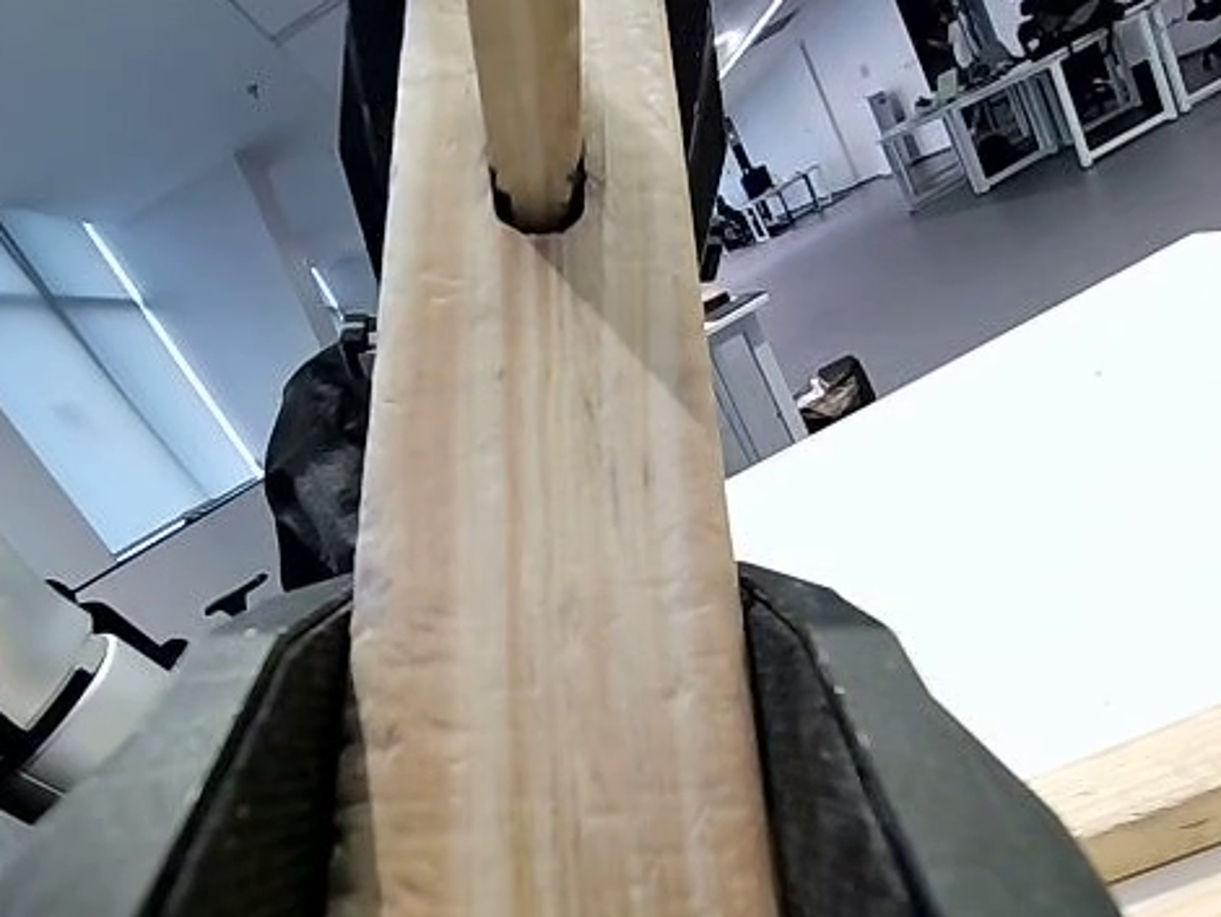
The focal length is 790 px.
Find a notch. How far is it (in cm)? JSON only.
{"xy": [520, 198], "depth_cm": 9.4}
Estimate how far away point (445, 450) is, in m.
0.087
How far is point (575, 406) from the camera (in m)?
0.088
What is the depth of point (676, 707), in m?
0.077
